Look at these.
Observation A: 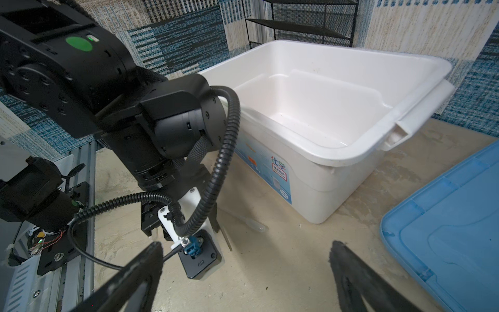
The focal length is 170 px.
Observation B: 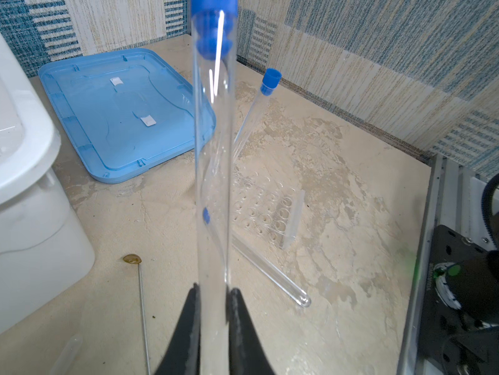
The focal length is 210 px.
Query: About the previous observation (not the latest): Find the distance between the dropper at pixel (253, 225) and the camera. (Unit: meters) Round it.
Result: I'd estimate 0.30 m.
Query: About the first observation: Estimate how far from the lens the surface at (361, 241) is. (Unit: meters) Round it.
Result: Looks like 0.25 m.
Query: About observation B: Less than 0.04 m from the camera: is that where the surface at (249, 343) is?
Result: no
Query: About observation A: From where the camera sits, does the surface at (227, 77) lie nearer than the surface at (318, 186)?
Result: no
